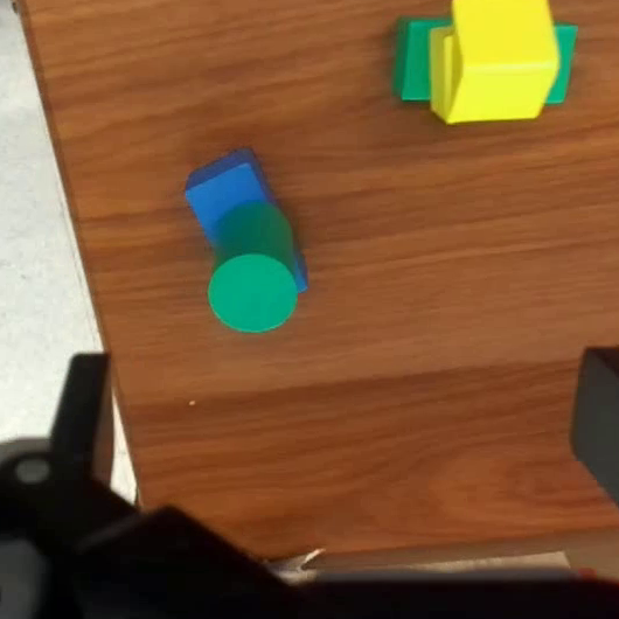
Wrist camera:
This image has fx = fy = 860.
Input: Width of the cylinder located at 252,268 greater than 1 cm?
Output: Yes
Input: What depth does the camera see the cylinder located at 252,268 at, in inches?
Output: Its depth is about 11.0 in.
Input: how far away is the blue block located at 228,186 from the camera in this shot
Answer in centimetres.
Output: The blue block located at 228,186 sits about 33.6 cm away.
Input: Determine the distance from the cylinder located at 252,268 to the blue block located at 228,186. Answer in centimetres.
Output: Straight line: 6.5 cm.
